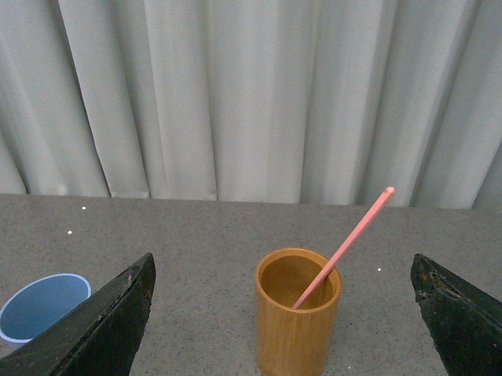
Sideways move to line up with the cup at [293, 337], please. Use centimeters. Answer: Right 3.0 centimeters
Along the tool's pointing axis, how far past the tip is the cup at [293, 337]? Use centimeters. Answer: 10.3 centimeters
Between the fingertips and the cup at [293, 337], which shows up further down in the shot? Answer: The cup at [293, 337]
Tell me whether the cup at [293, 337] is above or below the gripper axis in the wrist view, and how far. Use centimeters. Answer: Down 18.7 centimeters
